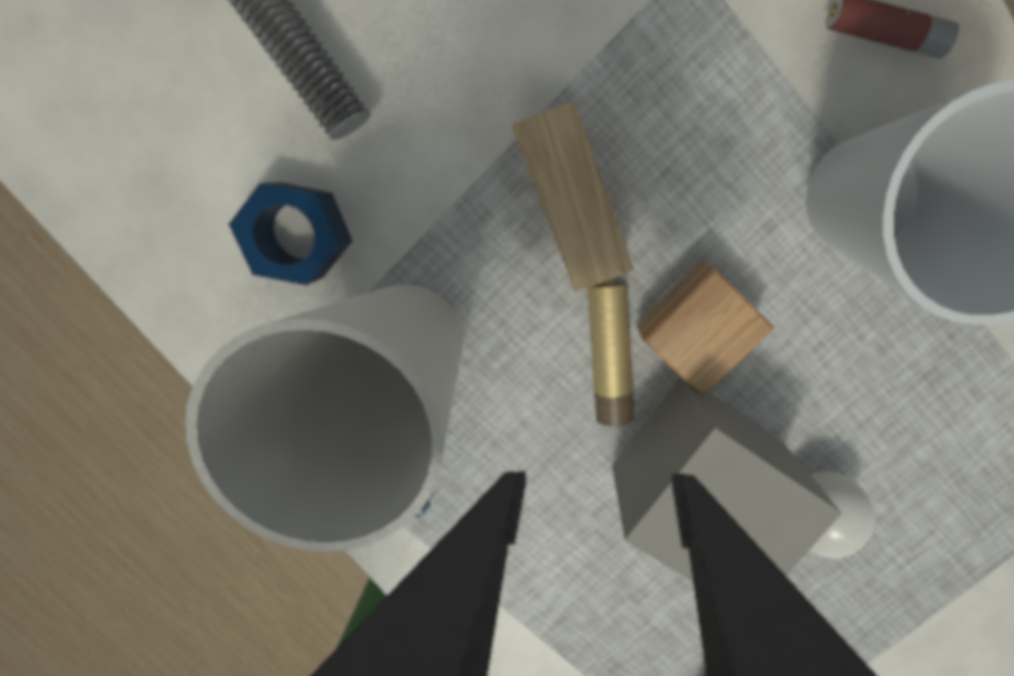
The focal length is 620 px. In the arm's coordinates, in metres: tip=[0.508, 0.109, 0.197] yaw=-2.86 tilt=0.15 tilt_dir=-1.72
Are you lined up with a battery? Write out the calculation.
Battery: pixel (611, 353)
Going straight down, the gripper lands at: (584, 367)
Error right in the image ~ 0.011 m
Error up in the image ~ 0.012 m
Image right, in the arm's axes = (cos(yaw), sin(yaw)) = (cos(-2.86), sin(-2.86)) = (-0.961, -0.278)
Image up, in the arm's axes = (-sin(yaw), cos(yaw)) = (0.278, -0.961)
Move = error right * image right + error up * image up = 0.011 * (-0.961, -0.278) + 0.012 * (0.278, -0.961) = (-0.007, -0.015) m
Target = tip + move = (0.508, 0.109) + (-0.007, -0.015) = (0.501, 0.094) m
Distance to move = sqrt((-0.007)**2 + (-0.015)**2) = 0.017 m
Lined up (within 0.02 m)? 0.017 < 0.02, so yes
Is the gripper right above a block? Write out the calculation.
Block: pixel (704, 327)
Going straight down, the gripper lands at: (584, 367)
Error right in the image ~ 0.049 m
Error up in the image ~ 0.026 m
Image right, in the arm's axes = (cos(yaw), sin(yaw)) = (cos(-2.86), sin(-2.86)) = (-0.961, -0.278)
Image up, in the arm's axes = (-sin(yaw), cos(yaw)) = (0.278, -0.961)
Move = error right * image right + error up * image up = 0.049 * (-0.961, -0.278) + 0.026 * (0.278, -0.961) = (-0.040, -0.039) m
Target = tip + move = (0.508, 0.109) + (-0.040, -0.039) = (0.468, 0.070) m
Distance to move = sqrt((-0.040)**2 + (-0.039)**2) = 0.056 m
Lined up (within 0.02 m)? 0.056 >= 0.02, so no
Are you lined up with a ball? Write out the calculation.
Ball: pixel (852, 519)
Going straight down, the gripper lands at: (584, 367)
Error right in the image ~ 0.119 m
Error up in the image ~ -0.059 m
Image right, in the arm's axes = (cos(yaw), sin(yaw)) = (cos(-2.86), sin(-2.86)) = (-0.961, -0.278)
Image up, in the arm's axes = (-sin(yaw), cos(yaw)) = (0.278, -0.961)
Move = error right * image right + error up * image up = 0.119 * (-0.961, -0.278) + (-0.059) * (0.278, -0.961) = (-0.131, 0.024) m
Target = tip + move = (0.508, 0.109) + (-0.131, 0.024) = (0.377, 0.133) m
Distance to move = sqrt((-0.131)**2 + 0.024**2) = 0.133 m
Lined up (within 0.02 m)? 0.133 >= 0.02, so no
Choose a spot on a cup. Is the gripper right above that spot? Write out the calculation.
Cup: pixel (329, 419)
Going straight down, the gripper lands at: (584, 367)
Error right in the image ~ -0.102 m
Error up in the image ~ -0.004 m
Image right, in the arm's axes = (cos(yaw), sin(yaw)) = (cos(-2.86), sin(-2.86)) = (-0.961, -0.278)
Image up, in the arm's axes = (-sin(yaw), cos(yaw)) = (0.278, -0.961)
Move = error right * image right + error up * image up = -0.102 * (-0.961, -0.278) + (-0.004) * (0.278, -0.961) = (0.097, 0.032) m
Target = tip + move = (0.508, 0.109) + (0.097, 0.032) = (0.605, 0.141) m
Distance to move = sqrt(0.097**2 + 0.032**2) = 0.102 m
Lined up (within 0.02 m)? 0.102 >= 0.02, so no
